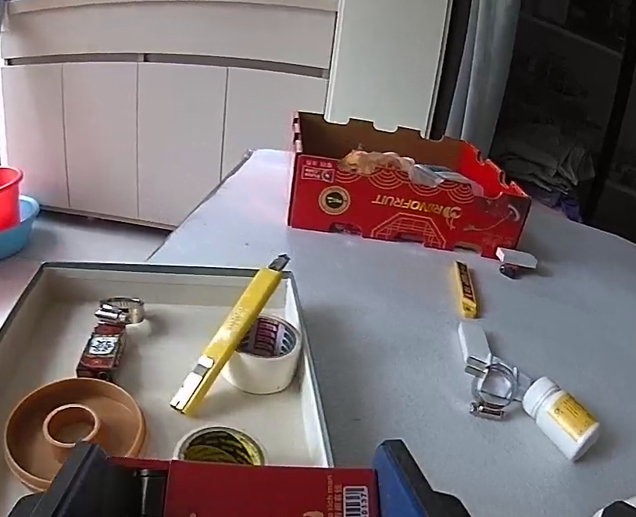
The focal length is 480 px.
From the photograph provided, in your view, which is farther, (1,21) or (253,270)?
(1,21)

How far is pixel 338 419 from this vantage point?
30.2cm

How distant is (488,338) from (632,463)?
0.584 ft

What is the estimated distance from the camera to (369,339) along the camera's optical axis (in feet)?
1.276

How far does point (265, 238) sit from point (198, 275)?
15.4 cm

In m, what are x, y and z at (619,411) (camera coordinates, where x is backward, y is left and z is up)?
(-0.362, -0.282, -0.124)

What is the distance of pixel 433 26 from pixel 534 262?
74.9cm

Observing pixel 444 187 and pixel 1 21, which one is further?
pixel 1 21

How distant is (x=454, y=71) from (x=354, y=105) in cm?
27.3

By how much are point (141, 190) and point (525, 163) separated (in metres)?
1.192

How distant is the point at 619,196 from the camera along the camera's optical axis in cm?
149.0

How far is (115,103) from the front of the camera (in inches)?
53.93

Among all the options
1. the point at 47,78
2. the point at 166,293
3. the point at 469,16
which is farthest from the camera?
the point at 47,78

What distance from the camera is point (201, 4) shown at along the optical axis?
1.205 m

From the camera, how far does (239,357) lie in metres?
0.292

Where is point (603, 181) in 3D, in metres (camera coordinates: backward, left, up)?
(-1.458, -1.006, 0.299)

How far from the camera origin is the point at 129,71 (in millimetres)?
1316

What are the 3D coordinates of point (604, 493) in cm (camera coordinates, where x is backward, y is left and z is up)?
(-27.5, -21.8, -15.7)

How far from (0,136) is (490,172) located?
1658 millimetres

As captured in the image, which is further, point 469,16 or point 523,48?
point 523,48

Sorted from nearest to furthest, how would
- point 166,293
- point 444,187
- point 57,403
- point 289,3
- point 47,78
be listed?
point 57,403 < point 166,293 < point 444,187 < point 289,3 < point 47,78

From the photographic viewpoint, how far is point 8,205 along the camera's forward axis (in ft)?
4.325

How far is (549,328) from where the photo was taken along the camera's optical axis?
461 mm
